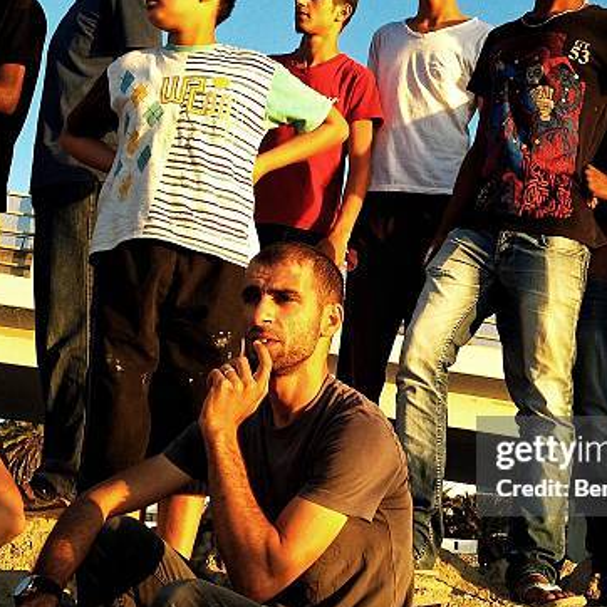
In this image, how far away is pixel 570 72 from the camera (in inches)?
181

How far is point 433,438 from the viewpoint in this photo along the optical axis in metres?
4.54

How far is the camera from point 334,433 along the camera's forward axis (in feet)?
12.3

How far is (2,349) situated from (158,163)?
8.91 feet

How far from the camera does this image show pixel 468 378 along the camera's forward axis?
5795mm

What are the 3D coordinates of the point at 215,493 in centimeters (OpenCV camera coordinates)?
(-18, 38, 358)

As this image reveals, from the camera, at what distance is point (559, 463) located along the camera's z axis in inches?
172

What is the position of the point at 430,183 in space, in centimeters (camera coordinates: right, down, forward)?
(36, -34, 501)

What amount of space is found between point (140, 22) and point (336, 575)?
6.28ft

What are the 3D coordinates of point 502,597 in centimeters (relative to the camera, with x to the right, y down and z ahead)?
(52, 77, 464)

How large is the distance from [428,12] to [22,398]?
8.43ft

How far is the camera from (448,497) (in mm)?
4740

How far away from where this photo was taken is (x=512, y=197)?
15.0 ft

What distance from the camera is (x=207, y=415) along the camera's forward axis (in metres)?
3.67

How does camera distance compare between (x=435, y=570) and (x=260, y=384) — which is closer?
(x=260, y=384)

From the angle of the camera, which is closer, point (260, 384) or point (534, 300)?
point (260, 384)

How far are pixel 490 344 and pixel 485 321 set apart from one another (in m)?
0.86

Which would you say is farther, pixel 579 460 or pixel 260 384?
pixel 579 460

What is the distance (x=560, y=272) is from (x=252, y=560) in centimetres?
134

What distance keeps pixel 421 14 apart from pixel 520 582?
170 cm

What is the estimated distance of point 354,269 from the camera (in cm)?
500
